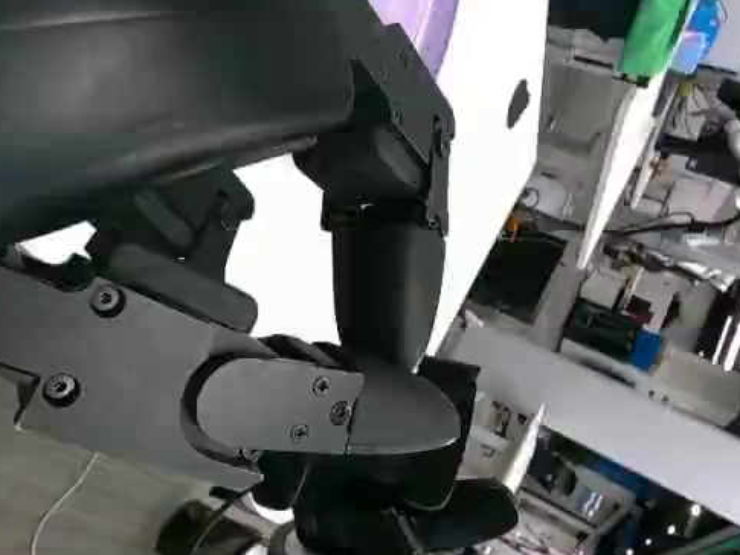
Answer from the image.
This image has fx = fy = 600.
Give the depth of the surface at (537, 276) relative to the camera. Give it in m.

2.538

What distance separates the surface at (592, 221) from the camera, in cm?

137.8

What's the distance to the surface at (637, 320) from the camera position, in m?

3.966

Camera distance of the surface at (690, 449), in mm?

2986

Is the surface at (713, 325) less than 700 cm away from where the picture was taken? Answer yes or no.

Yes.

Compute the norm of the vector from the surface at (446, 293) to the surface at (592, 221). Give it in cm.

78.4

